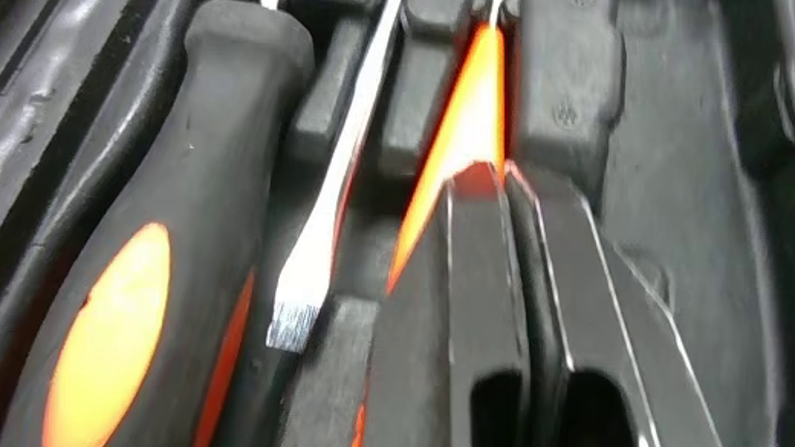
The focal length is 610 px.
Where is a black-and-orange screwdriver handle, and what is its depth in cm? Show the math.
Pixel: (129, 366)
Opposite edges: (69, 273), (241, 332)
Apparent size = sqrt((241 - 69)^2 + (332 - 273)^2) = 182 px
Physical size: about 2.4 cm
Distance = focal length * physical size / apparent size = 610 * 2.4 / 182 = 8.0 cm
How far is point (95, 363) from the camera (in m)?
0.073
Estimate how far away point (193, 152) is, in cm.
9.3
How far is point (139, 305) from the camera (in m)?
0.078
